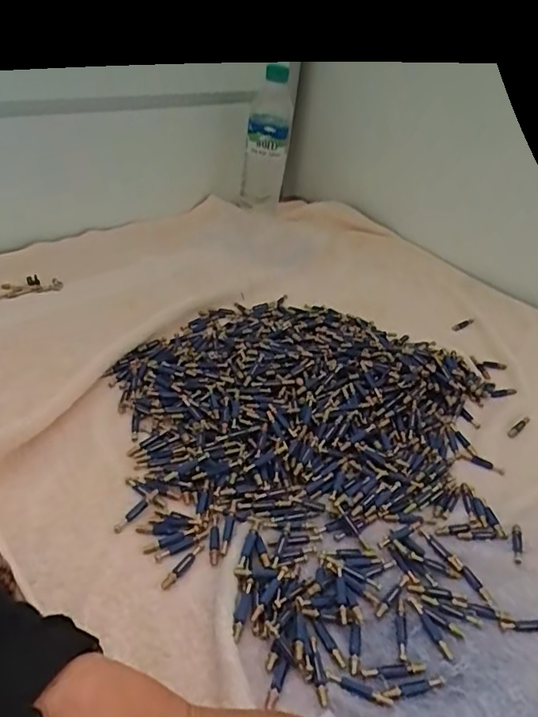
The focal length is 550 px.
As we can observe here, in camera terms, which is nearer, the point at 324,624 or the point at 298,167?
the point at 324,624

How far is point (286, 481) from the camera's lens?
1.428ft

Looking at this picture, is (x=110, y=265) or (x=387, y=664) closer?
(x=387, y=664)

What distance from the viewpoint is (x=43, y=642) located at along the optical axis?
9.53 inches

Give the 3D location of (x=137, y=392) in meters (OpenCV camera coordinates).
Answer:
(-0.121, 0.031, 0.508)

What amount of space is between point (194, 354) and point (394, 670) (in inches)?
13.16

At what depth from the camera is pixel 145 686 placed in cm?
24.2

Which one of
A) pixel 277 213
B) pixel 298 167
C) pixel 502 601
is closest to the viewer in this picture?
pixel 502 601

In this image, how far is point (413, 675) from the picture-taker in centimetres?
33.1

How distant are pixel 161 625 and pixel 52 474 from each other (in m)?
0.147

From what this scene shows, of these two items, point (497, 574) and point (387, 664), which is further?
point (497, 574)

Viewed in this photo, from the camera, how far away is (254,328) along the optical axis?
23.81 inches

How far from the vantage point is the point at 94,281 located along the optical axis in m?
0.665

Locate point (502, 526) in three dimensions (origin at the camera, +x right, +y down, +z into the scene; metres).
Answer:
(0.181, 0.130, 0.427)

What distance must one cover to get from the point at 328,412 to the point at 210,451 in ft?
0.371

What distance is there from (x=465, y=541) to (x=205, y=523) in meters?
0.196

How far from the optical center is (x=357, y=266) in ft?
2.484

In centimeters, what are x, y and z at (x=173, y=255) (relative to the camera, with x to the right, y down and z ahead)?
(-13.2, -14.3, 76.5)

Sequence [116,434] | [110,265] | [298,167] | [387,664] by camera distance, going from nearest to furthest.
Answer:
[387,664], [116,434], [110,265], [298,167]

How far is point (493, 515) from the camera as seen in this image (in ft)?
1.429

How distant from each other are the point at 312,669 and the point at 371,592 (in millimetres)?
69

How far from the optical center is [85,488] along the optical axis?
414 mm

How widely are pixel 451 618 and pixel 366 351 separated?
26.8 centimetres
